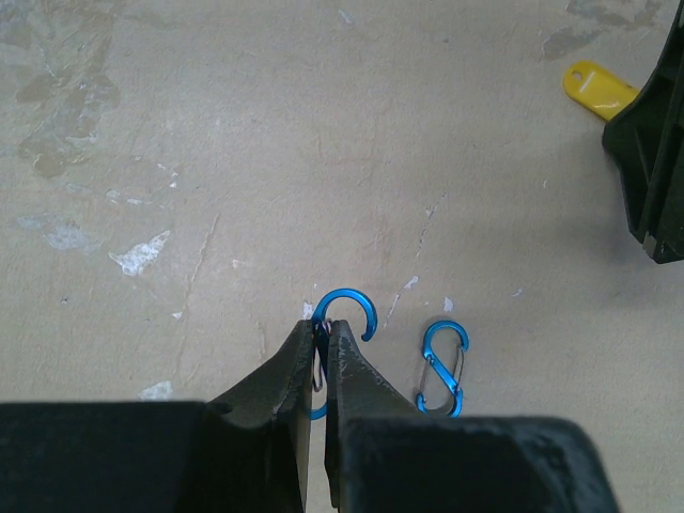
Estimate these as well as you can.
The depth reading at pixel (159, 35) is twenty-one centimetres.
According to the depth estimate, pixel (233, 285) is twenty-one centimetres from the camera.
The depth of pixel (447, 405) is twenty-one centimetres.
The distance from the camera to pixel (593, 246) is twenty-two centimetres.
